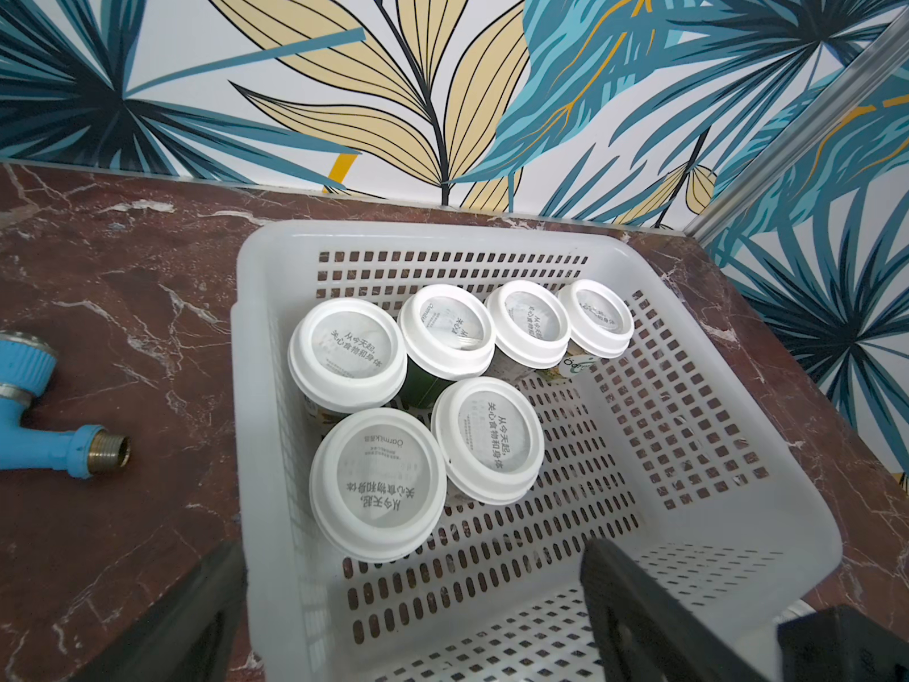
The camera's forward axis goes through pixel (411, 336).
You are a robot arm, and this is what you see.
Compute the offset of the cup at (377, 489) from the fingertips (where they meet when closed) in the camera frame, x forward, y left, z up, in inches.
(4.0, 0.7, -0.9)
